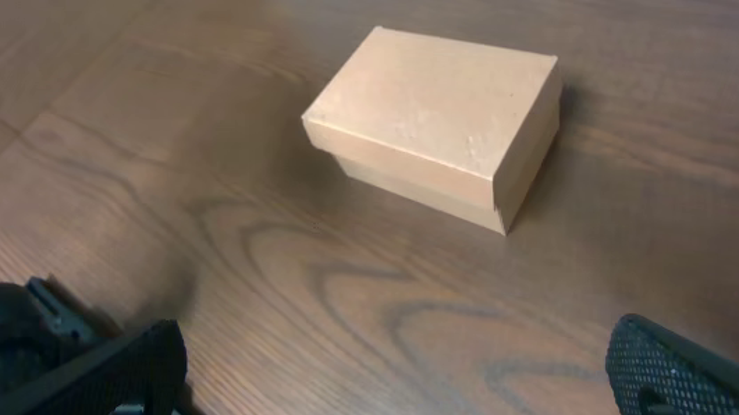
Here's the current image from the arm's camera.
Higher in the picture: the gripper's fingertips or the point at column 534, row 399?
In the picture, the gripper's fingertips appear higher than the point at column 534, row 399.
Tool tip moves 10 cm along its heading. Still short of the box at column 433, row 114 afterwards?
Yes.
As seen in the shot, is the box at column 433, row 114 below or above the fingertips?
The box at column 433, row 114 appears above the fingertips in the shot.
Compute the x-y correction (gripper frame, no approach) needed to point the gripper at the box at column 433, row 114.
Shift 0.034 m to the right and 0.034 m down.
